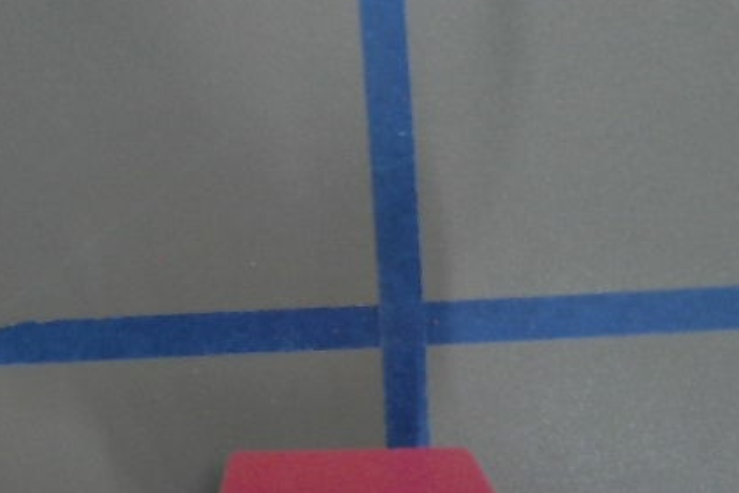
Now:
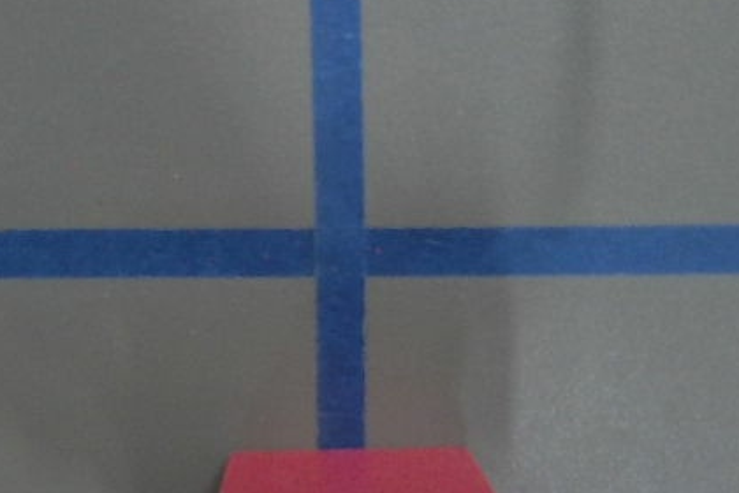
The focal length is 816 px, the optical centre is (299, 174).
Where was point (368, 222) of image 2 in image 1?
[426, 297]
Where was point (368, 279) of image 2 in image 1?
[428, 347]
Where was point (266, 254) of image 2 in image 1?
[336, 329]
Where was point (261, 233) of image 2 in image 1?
[331, 310]
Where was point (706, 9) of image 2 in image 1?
[721, 96]
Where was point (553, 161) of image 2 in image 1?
[589, 236]
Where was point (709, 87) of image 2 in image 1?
[727, 164]
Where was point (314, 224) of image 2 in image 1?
[377, 301]
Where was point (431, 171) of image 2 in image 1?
[481, 250]
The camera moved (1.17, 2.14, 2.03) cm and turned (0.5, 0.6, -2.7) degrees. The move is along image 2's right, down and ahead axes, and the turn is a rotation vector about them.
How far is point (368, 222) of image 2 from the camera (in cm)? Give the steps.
In image 1: (426, 297)
Lens distortion: small
Corrected for the turn = (426, 297) rotated by (-0.5, -0.6, 2.7) degrees = (411, 310)
Parallax in y = 310 - 222 = 88 px
Pixels from centre = 310 - 174 = 136 px
Depth = (focal length * move down - pixels from centre * move ahead) / parallax = (816 * 2.14 - 136 * 2.03) / 88 = (1746.24 - 276.08) / 88 = 1470.16 / 88 = 16.7 cm
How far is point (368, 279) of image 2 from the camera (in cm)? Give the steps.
In image 1: (428, 347)
Lens distortion: small
Corrected for the turn = (428, 347) rotated by (-0.5, -0.6, 2.7) degrees = (411, 360)
Parallax in y = 360 - 279 = 81 px
Pixels from centre = 360 - 174 = 186 px
Depth = (focal length * move down - pixels from centre * move ahead) / parallax = (816 * 2.14 - 186 * 2.03) / 81 = (1746.24 - 377.58) / 81 = 1368.66 / 81 = 16.9 cm
